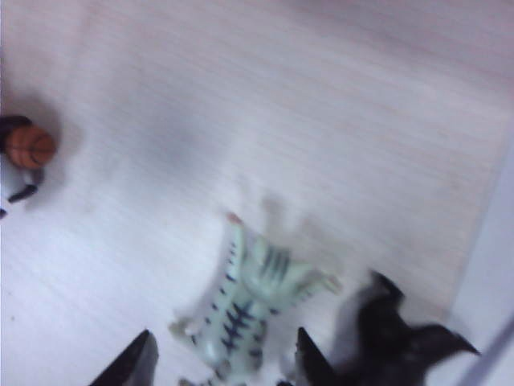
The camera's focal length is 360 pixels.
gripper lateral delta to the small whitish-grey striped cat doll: right 0.9 centimeters
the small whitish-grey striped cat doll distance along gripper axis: 3.1 centimeters
